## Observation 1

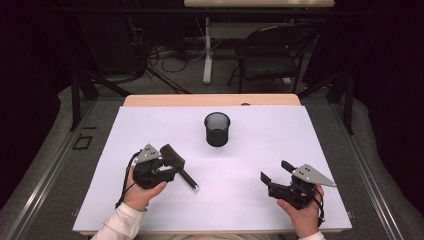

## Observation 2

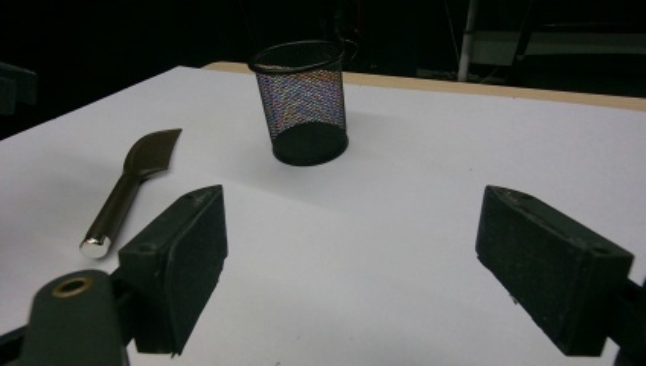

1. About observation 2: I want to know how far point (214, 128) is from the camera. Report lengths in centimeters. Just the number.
42.4
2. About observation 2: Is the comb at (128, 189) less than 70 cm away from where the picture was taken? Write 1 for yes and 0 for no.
1
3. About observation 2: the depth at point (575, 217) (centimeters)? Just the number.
24.2
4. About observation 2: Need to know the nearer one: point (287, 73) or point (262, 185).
point (287, 73)
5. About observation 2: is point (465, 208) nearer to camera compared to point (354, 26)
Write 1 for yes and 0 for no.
1
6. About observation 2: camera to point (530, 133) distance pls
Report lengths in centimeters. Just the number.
33.5
